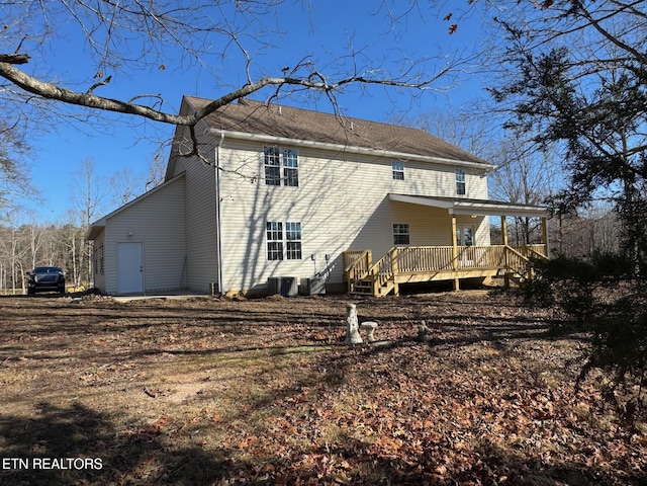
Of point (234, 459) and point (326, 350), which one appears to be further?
point (326, 350)

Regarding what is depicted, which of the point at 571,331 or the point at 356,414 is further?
the point at 356,414

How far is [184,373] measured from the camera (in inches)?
219

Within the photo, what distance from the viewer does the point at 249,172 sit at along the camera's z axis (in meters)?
14.8

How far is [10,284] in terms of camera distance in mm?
56000

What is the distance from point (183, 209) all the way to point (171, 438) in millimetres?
14475

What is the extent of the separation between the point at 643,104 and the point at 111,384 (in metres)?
6.05

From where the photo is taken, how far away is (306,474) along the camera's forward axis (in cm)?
335

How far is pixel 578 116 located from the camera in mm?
3389

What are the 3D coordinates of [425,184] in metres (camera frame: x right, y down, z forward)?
(4.69, -2.69, 19.19)

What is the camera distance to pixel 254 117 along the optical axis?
15867mm

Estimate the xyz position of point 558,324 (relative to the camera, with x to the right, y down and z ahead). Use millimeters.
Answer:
(1855, 642, 3277)

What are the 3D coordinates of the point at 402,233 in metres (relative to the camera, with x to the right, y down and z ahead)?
(3.49, -0.42, 18.27)

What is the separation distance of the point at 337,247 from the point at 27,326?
408 inches

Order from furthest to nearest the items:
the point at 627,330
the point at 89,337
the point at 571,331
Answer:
the point at 89,337 → the point at 571,331 → the point at 627,330

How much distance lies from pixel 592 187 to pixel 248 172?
1272 cm

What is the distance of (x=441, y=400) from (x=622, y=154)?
3.34 metres

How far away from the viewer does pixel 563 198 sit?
3.41 m

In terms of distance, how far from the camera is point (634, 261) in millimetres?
2812

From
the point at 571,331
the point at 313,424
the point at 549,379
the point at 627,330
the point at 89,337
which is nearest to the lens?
the point at 627,330

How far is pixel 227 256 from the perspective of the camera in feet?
46.4

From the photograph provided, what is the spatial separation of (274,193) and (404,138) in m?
8.71

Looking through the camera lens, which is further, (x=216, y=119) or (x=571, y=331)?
(x=216, y=119)
